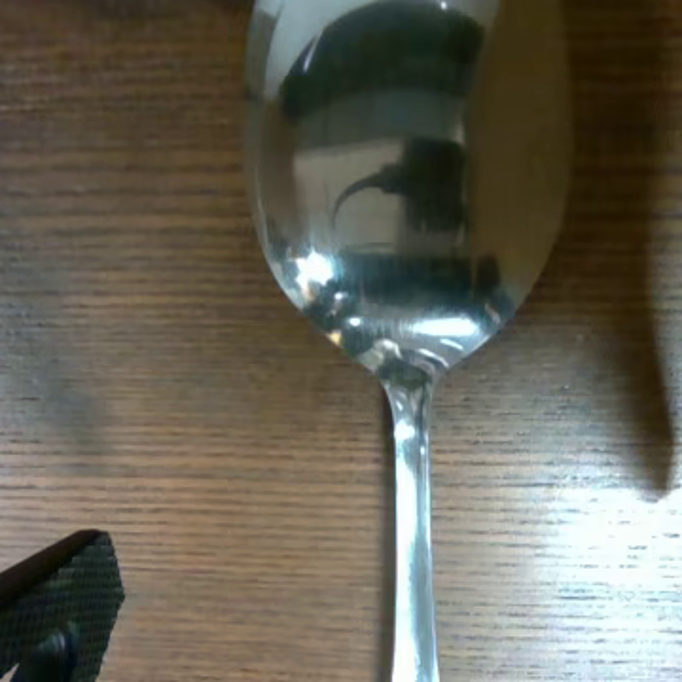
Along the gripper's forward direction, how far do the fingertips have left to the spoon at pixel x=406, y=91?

about 0.009 metres

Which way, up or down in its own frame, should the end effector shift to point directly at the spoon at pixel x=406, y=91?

up

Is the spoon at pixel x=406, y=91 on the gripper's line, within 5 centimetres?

no

